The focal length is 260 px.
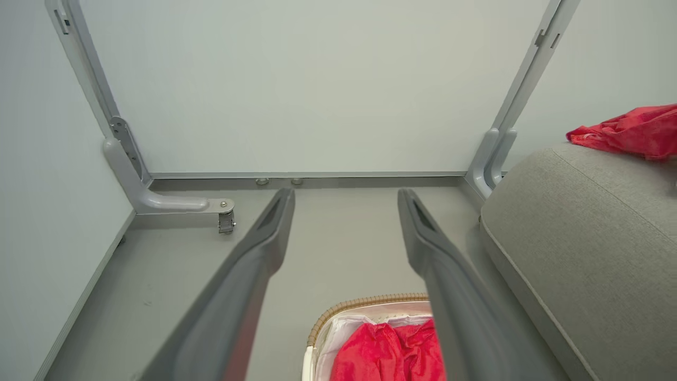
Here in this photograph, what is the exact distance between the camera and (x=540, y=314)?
480 mm

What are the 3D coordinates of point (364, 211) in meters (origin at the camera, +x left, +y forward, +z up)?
(-0.078, 0.796, -0.034)

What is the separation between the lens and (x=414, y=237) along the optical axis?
9.8 cm

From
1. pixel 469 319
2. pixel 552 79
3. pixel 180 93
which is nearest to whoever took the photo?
pixel 469 319

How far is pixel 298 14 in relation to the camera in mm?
520

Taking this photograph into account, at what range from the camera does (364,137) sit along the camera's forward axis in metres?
0.72

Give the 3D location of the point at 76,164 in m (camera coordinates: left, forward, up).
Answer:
(0.453, 0.416, 0.063)

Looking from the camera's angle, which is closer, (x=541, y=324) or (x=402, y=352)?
(x=402, y=352)

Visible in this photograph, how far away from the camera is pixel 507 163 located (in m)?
0.87

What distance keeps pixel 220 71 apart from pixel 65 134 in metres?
0.31

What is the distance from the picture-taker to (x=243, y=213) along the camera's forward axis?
0.74 metres

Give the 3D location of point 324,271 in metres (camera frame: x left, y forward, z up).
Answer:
(0.036, 0.626, -0.172)

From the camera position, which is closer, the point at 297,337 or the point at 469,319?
the point at 469,319

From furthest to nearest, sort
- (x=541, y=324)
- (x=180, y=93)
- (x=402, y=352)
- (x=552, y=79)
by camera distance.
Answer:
1. (x=552, y=79)
2. (x=180, y=93)
3. (x=541, y=324)
4. (x=402, y=352)

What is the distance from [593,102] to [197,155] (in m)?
1.19

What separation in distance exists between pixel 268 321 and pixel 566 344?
55.3 centimetres

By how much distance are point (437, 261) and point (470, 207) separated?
0.87 meters

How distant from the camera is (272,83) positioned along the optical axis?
601mm

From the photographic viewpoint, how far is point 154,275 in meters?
0.57

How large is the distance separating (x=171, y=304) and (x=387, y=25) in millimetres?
762

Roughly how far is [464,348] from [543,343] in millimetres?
640

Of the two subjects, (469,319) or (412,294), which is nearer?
(469,319)

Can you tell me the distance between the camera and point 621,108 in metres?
0.78
